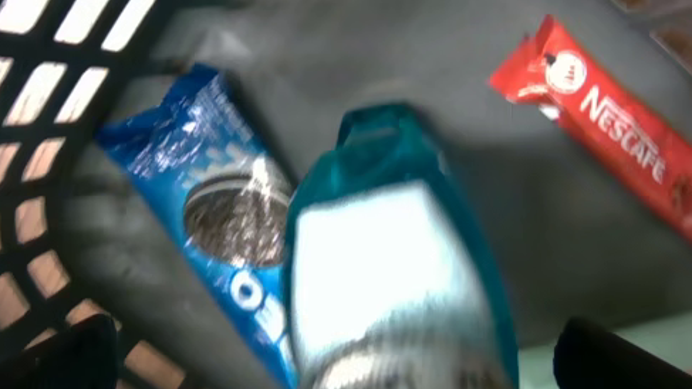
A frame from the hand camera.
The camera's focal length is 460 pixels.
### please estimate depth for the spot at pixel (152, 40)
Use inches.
7.2

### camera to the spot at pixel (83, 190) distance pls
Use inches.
8.1

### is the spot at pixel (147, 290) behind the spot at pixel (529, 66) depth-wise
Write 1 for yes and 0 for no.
1

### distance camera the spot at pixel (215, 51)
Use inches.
7.5

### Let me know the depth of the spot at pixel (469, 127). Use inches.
7.6

